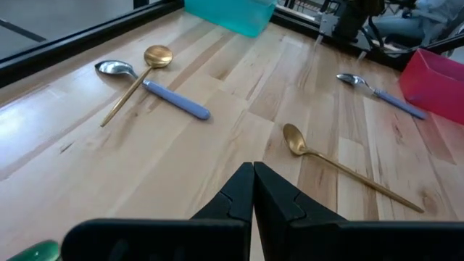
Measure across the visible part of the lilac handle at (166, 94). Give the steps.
Real size ≈ 9.3 cm
Edge pixels: (143, 83), (209, 116)
Apparent size = √((209 − 143)² + (116 − 83)²) = 74 px
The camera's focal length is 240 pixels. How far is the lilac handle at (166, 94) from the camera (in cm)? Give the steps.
Depth = focal length × real size ÷ apparent size = 240 × 9.3 ÷ 74 = 30.2 cm
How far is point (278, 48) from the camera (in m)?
0.48
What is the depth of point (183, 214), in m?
0.19
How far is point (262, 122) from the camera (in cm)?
30.1
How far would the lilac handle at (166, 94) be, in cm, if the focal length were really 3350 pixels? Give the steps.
Depth = focal length × real size ÷ apparent size = 3350 × 9.3 ÷ 74 = 421.0 cm
